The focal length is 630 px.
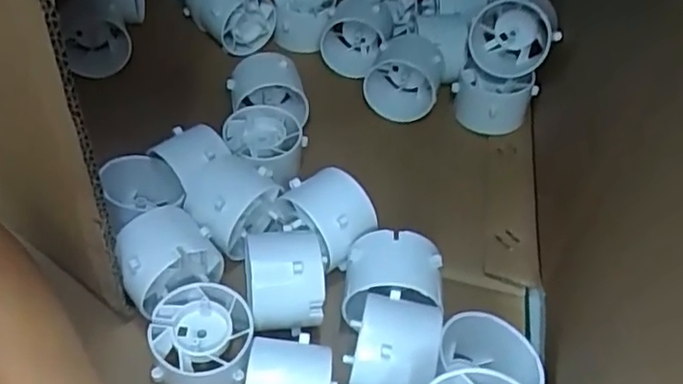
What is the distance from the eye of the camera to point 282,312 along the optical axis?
0.304 meters

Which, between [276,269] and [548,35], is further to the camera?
[548,35]

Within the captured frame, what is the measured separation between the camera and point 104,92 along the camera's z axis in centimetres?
46.3

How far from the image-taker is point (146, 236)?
1.000 ft

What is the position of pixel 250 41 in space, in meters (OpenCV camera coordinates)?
(-0.069, -0.114, 0.475)

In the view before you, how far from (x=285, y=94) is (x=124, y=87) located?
5.04 inches

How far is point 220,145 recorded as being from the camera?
1.138 ft

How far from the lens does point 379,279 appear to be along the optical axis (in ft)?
0.981

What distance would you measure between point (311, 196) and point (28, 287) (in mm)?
145

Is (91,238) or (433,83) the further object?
(433,83)

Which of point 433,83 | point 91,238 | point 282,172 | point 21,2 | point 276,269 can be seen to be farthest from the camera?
point 433,83

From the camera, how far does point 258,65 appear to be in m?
0.387

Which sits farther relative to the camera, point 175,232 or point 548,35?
point 548,35

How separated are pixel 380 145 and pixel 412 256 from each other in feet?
0.791

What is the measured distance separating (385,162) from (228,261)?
0.810 ft

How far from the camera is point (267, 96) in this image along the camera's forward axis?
410mm

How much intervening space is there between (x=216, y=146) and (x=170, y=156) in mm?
28

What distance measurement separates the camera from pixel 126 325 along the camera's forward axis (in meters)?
0.320

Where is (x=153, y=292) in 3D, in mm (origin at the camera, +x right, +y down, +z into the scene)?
(-92, 50, 303)

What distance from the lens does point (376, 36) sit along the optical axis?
0.450m

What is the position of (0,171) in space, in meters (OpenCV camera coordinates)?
(-0.180, -0.011, 0.316)

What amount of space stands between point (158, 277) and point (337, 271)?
0.098 m

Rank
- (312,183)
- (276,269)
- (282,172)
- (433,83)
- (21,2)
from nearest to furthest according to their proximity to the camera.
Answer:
(21,2) < (276,269) < (312,183) < (282,172) < (433,83)
